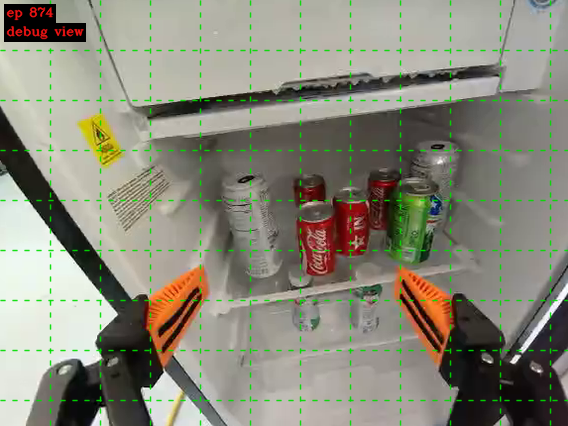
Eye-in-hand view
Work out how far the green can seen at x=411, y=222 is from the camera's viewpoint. around 306 mm
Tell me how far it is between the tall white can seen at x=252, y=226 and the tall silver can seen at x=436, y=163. around 269 mm
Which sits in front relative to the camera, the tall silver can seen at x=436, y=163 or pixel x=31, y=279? the tall silver can seen at x=436, y=163
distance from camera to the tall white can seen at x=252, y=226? around 319 mm
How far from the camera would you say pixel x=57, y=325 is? around 864 mm
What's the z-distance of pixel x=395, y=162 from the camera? around 533 mm
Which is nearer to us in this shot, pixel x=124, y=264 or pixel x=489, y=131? pixel x=124, y=264
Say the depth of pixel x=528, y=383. around 84 mm
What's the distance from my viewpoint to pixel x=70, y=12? around 167 mm
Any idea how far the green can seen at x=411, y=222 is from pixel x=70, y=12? around 374 mm
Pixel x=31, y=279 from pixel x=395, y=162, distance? around 1580 mm
